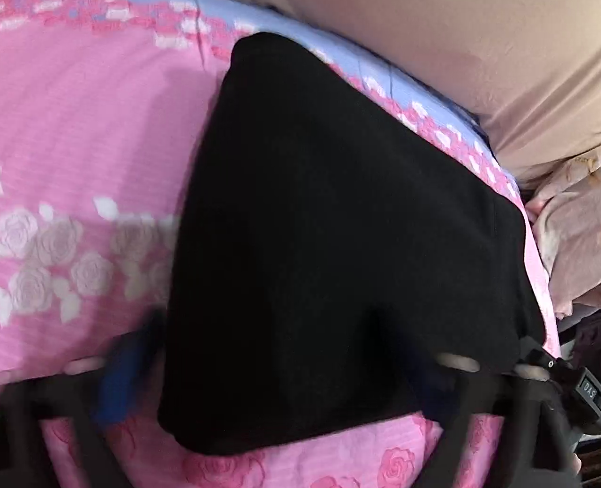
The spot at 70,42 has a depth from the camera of 142 mm.
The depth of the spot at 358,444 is 128 mm.
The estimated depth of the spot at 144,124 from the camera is 151 mm.
